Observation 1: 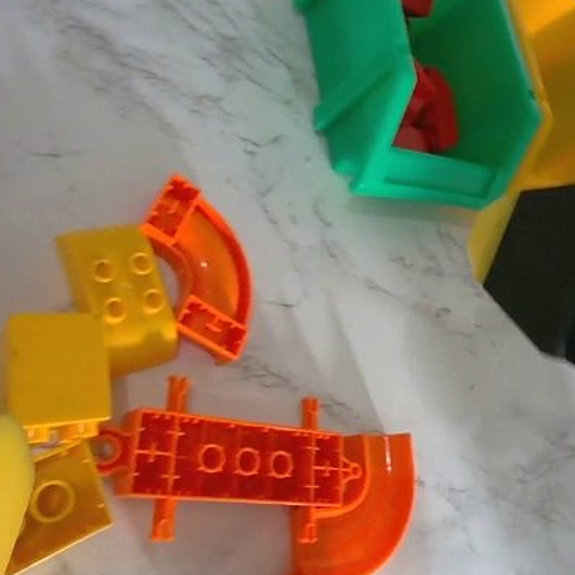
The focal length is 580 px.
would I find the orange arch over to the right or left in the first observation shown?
left

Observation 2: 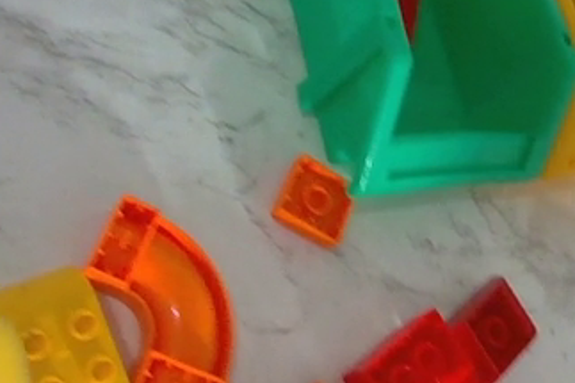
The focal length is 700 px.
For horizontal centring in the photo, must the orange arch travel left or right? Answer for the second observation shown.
right

